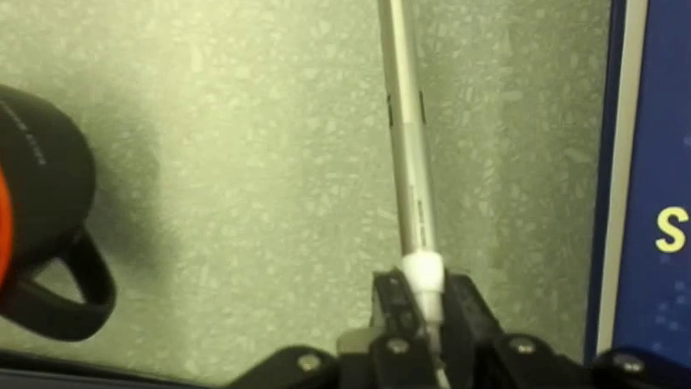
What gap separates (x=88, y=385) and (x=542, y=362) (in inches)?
8.43

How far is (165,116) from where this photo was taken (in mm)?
263

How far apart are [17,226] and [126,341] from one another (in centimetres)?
10.7

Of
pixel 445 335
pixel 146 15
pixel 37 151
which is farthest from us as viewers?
pixel 146 15

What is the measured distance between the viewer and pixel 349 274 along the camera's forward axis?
271 millimetres

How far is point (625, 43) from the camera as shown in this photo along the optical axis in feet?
0.736

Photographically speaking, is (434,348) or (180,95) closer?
(434,348)

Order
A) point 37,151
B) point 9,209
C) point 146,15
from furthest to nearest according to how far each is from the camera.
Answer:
point 146,15
point 37,151
point 9,209

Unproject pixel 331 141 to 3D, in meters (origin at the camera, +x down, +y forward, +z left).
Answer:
(-0.022, 0.262, 0.006)

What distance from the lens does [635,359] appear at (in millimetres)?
121

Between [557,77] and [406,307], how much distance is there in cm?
14.6

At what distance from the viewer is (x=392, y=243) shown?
268 mm

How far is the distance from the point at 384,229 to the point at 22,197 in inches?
5.50

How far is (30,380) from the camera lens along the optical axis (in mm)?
264

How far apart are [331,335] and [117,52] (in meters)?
0.150

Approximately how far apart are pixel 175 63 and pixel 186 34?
1.2 centimetres

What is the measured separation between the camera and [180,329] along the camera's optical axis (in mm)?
278

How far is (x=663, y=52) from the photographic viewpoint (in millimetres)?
219

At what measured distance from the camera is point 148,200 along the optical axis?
0.269 metres

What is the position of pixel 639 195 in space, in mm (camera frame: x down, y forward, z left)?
(1, 226, -101)

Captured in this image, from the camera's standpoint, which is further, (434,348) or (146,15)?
(146,15)

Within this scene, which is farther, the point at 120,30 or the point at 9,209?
the point at 120,30

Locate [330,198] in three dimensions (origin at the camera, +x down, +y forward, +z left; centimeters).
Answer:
(0.2, 26.6, 0.7)
